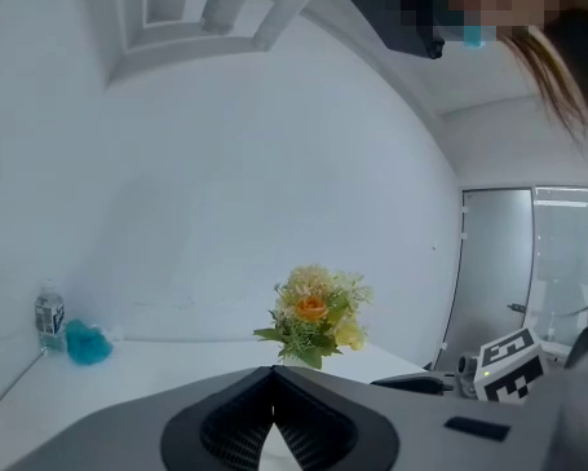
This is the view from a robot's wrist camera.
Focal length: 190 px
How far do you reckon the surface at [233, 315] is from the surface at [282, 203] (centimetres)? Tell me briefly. 43.8 cm or so.
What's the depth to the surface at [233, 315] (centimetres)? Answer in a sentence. I'd say 60.3 cm.
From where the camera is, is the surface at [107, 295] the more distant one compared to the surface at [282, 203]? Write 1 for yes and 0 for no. 0
